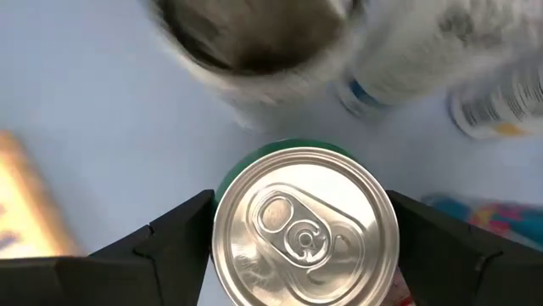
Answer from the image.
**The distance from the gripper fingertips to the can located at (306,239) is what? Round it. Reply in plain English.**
The can located at (306,239) sits 0.02 m from the gripper's fingertips.

